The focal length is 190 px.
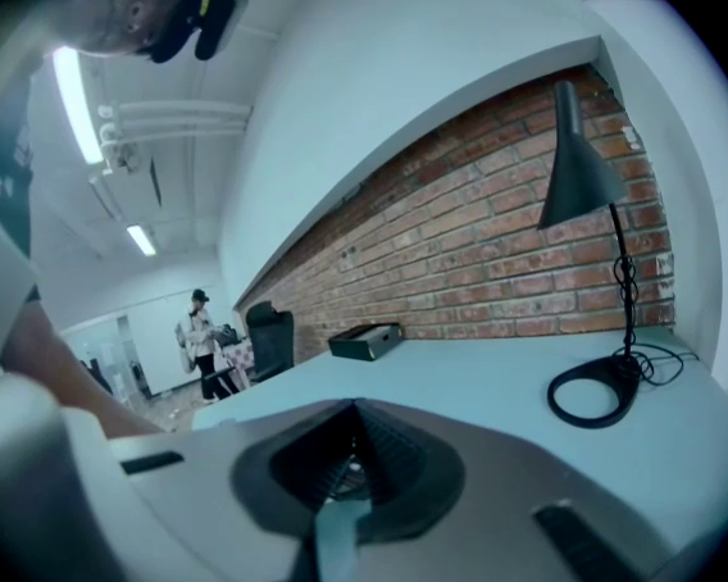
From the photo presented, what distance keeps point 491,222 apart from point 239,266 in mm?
2623

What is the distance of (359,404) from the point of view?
99mm

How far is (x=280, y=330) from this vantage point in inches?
49.53

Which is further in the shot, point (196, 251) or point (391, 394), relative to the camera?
point (196, 251)

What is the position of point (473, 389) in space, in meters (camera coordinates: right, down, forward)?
(0.226, 0.197, 0.333)

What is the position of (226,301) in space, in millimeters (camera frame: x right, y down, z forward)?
(-3112, 205, 3766)

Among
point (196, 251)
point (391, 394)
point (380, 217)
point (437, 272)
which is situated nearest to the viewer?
point (391, 394)

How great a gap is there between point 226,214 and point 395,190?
9.101ft

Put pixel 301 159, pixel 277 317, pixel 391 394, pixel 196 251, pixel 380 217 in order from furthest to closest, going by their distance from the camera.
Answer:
pixel 196 251 → pixel 277 317 → pixel 301 159 → pixel 380 217 → pixel 391 394

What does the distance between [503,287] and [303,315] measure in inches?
50.61

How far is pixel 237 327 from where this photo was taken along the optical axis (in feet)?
12.398

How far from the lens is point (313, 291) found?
1.224 metres

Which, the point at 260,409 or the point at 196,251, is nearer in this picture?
the point at 260,409

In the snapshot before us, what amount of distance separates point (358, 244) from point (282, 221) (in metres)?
0.533

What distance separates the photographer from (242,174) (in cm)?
149.7

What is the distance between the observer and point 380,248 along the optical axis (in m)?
0.771

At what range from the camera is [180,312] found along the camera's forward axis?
3127 mm

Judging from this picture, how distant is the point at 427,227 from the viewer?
612 millimetres

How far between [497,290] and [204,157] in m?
3.085

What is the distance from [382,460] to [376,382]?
0.446 meters

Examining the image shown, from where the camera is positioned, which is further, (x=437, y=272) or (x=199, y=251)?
(x=199, y=251)

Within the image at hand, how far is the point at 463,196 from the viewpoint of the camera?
509mm

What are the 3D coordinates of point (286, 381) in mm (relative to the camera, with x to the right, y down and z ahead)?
(-291, 337, 641)
